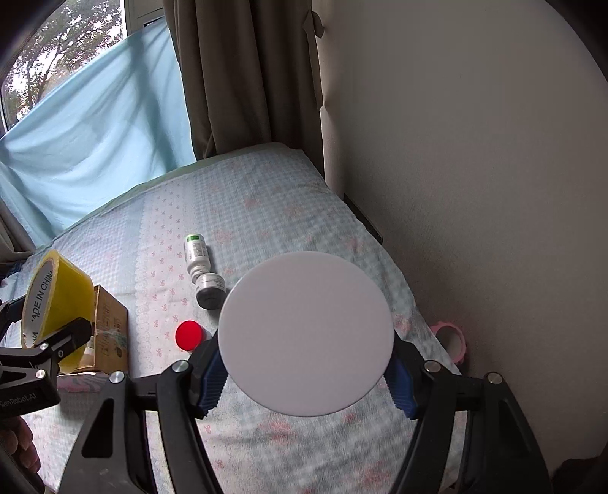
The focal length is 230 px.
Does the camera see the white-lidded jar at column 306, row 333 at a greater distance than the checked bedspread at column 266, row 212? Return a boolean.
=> False
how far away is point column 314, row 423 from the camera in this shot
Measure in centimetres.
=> Looks like 26.0 centimetres.
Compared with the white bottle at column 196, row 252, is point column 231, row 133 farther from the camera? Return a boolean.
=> True
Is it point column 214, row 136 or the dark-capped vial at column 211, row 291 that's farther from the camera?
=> Point column 214, row 136, I'd say.
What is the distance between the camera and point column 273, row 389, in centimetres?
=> The depth is 7.0 centimetres.
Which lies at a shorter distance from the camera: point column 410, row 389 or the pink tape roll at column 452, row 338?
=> Point column 410, row 389 is nearer.
